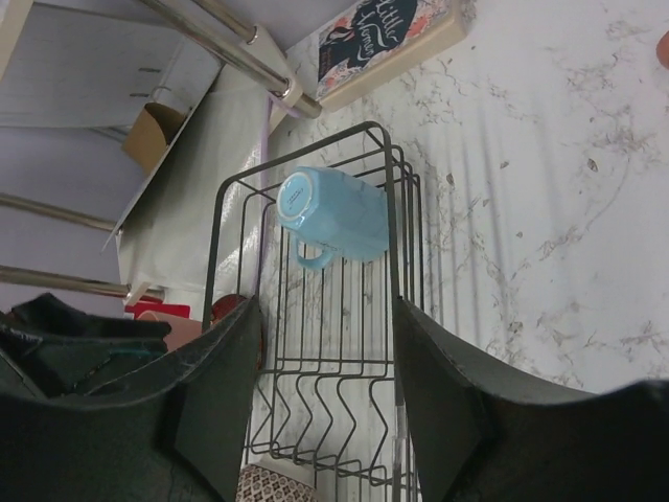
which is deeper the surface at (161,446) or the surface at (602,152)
The surface at (602,152).
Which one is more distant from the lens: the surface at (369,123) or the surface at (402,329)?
The surface at (369,123).
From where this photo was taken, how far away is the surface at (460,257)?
Approximately 0.401 metres.
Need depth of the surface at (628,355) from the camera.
Approximately 0.299 metres.
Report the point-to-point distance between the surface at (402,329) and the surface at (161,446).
Approximately 0.084 metres.
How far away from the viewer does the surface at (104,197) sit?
Approximately 0.860 metres.
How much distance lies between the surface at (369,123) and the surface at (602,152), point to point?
Approximately 0.196 metres.
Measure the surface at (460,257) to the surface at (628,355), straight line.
Approximately 0.155 metres.
